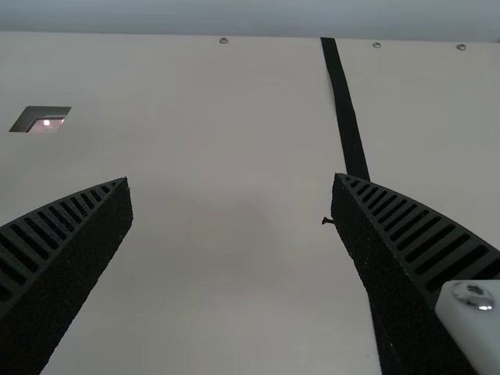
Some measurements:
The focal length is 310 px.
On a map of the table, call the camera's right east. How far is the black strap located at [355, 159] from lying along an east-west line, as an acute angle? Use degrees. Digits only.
88
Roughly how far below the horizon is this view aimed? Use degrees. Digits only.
53
